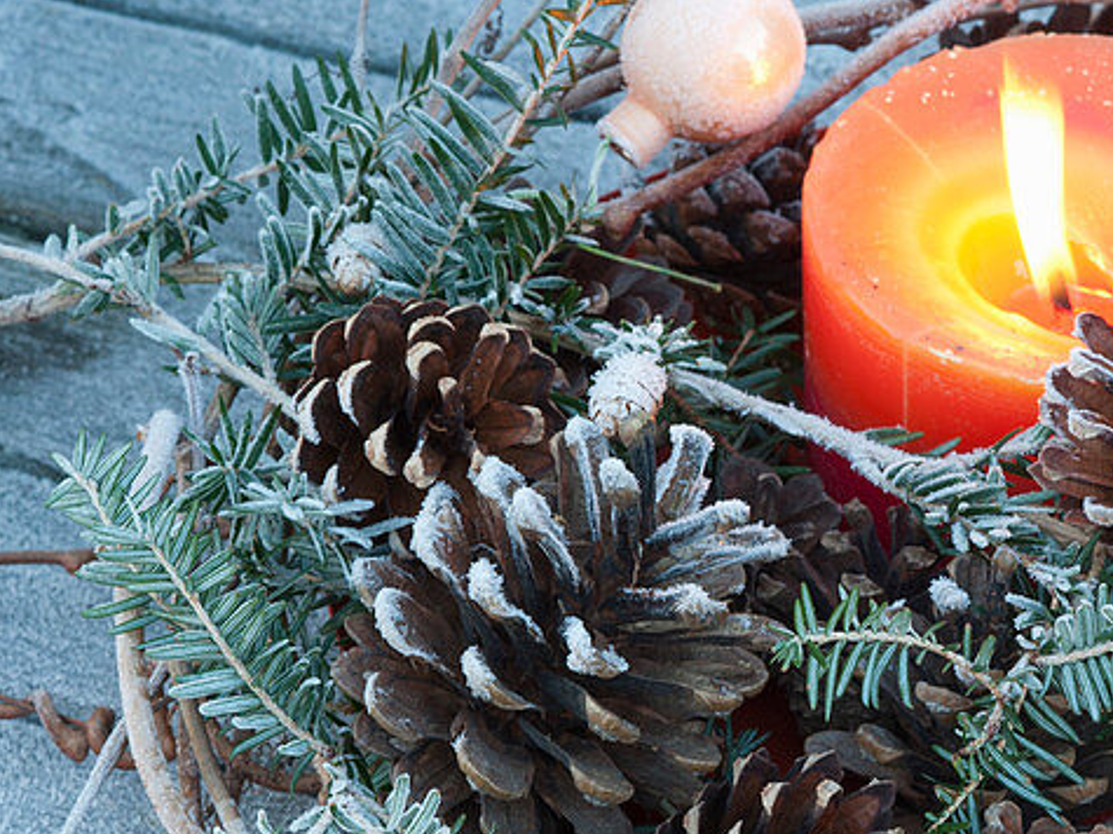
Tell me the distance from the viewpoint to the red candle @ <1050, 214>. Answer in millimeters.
457 mm
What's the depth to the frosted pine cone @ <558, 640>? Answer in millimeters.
391 mm
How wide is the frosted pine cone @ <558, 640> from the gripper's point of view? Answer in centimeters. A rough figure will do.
5 cm
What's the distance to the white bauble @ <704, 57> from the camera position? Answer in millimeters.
448 mm
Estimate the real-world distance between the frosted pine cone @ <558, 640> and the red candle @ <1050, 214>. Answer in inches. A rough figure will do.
4 in
